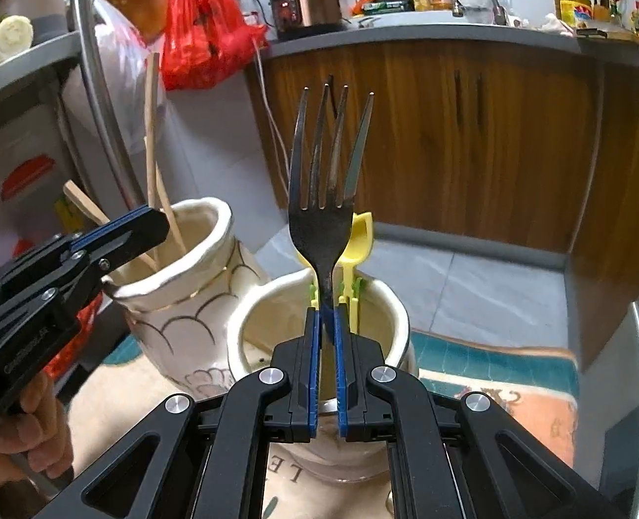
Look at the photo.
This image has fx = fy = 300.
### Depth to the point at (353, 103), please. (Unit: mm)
Roughly 879 millimetres from the viewpoint.

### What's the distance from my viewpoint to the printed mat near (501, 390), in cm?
Roughly 18.4 centimetres.

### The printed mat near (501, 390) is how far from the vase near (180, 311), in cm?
They're about 22.1 centimetres apart.

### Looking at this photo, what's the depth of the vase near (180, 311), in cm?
It's roughly 12.7 centimetres from the lens.

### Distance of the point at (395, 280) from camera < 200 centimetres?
Yes.

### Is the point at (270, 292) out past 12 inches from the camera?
No.

